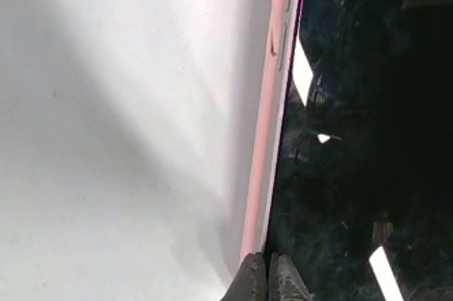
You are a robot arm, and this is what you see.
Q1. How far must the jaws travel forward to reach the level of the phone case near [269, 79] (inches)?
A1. The phone case near [269, 79] is 1.4 in ahead.

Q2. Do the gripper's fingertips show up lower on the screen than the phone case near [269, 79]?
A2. Yes.

